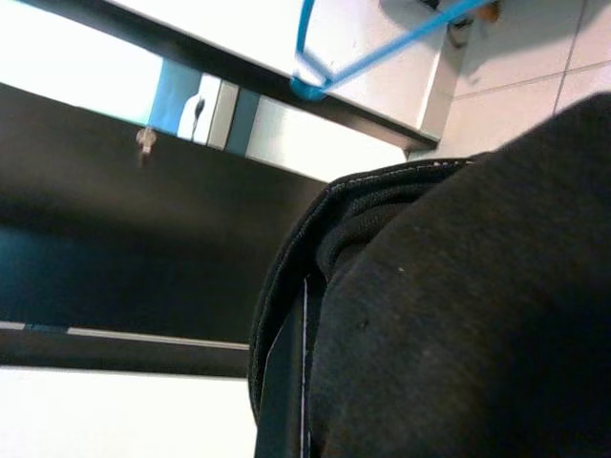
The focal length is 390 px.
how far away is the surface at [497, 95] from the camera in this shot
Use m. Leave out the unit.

1.062

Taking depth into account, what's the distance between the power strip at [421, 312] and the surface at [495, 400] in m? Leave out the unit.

Not in the image

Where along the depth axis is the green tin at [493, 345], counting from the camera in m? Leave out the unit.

Green tin not visible

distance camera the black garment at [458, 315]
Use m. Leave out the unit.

0.066

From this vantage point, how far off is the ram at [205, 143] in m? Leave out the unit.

Not in view

